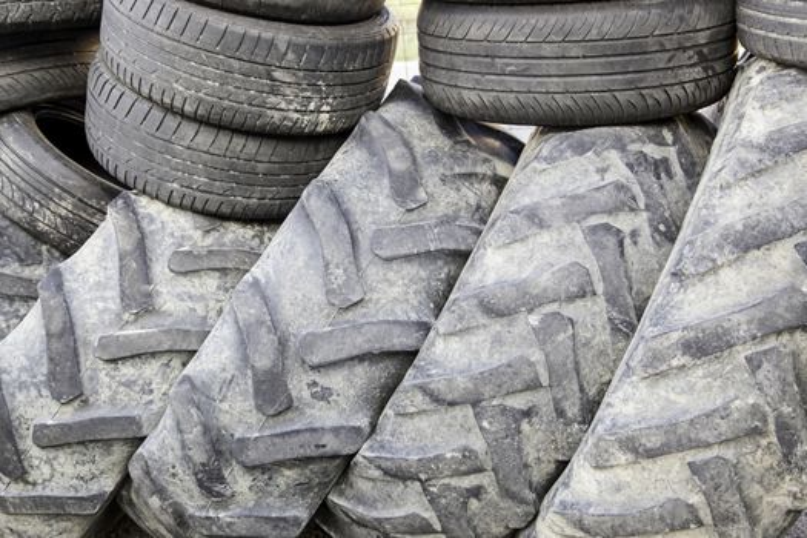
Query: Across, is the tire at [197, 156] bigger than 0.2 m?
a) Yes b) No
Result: b
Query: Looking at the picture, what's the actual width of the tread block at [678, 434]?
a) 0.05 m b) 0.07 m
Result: a
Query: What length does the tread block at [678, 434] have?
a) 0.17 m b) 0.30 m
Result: b
